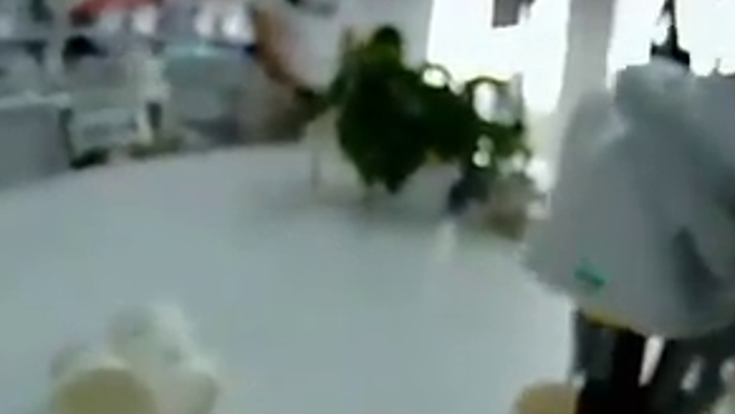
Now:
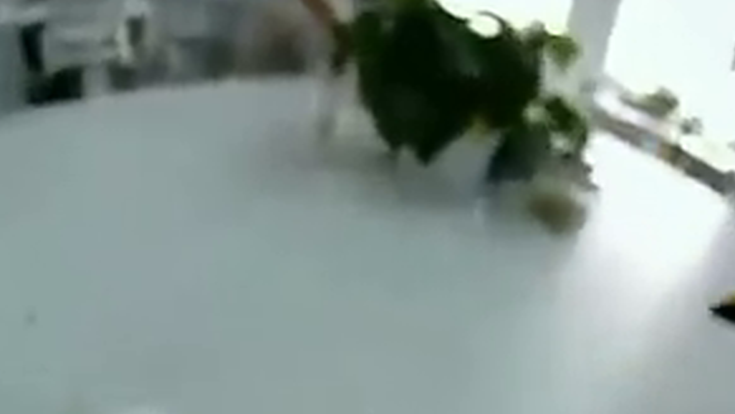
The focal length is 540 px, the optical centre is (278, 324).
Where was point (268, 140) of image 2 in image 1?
[269, 189]
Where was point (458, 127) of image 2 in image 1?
[416, 160]
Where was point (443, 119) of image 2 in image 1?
[401, 154]
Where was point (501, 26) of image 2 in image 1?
[446, 77]
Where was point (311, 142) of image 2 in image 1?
[305, 187]
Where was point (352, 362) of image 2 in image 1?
[323, 315]
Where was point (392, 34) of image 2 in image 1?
[355, 91]
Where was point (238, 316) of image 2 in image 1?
[239, 292]
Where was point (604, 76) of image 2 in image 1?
hidden
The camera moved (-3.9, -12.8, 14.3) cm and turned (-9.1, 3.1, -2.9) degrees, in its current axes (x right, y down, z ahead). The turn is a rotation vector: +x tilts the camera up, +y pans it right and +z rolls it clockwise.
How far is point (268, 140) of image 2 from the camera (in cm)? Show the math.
In image 1: (269, 189)
Lens distortion: too large to triangulate
Estimated depth ≈ 82.8 cm
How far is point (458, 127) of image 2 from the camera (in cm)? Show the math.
In image 1: (416, 160)
Lens distortion: too large to triangulate
Estimated depth ≈ 63.6 cm
